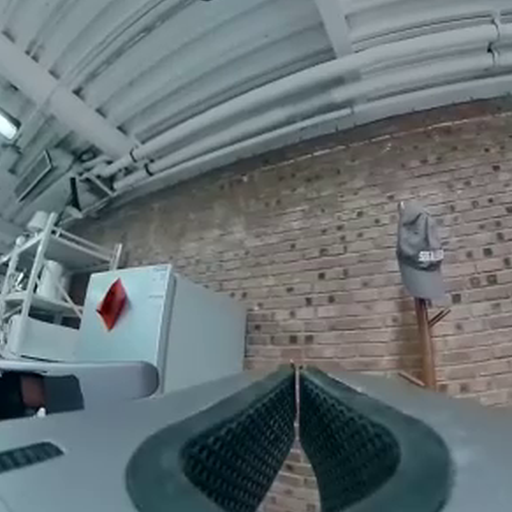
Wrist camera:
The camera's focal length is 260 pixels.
Let me know the depth of the cap at <417, 238>.
A) 68.5 centimeters
B) 32.1 centimeters
-> A
width check, the cap at <417, 238> vs 20 centimeters: is it wider
A) Yes
B) No
-> B
